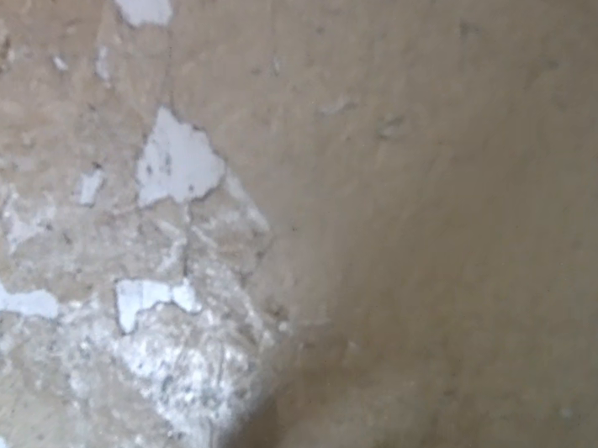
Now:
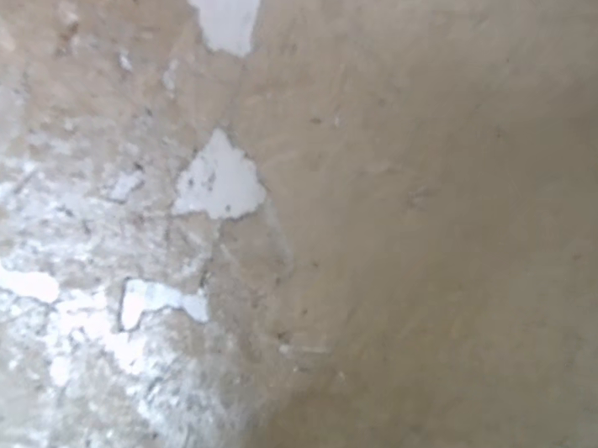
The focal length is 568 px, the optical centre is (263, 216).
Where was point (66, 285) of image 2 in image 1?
[63, 298]
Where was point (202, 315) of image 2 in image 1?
[193, 305]
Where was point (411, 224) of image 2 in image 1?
[389, 161]
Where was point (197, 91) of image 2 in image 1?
[131, 73]
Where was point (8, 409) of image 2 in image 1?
[45, 427]
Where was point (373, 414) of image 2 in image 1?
[398, 384]
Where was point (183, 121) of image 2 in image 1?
[126, 108]
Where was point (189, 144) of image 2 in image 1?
[138, 131]
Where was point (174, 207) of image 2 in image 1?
[140, 198]
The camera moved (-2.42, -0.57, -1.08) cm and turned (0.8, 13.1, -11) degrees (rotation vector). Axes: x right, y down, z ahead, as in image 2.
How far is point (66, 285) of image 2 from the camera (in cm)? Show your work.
Match in image 1: (63, 298)
Lens distortion: small
Corrected for the turn = (63, 298) rotated by (-0.8, -13.1, 11) degrees = (-114, 258)
Shift in x = -114 - 66 = -180 px
Pixels from centre = -114 - 263 = -377 px
Depth = (focal length · move right - pixels from centre · move ahead) / shift = (568 · (-2.42) - (-377) · (-1.08)) / (-180) = (-1374.56 - 407.16) / (-180) = -1781.72 / (-180) = 9.9 cm
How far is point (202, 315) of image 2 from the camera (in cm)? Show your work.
Match in image 1: (193, 305)
Lens distortion: small, but non-square pixels can throw off triangulation
Depth ≈ 10.0 cm
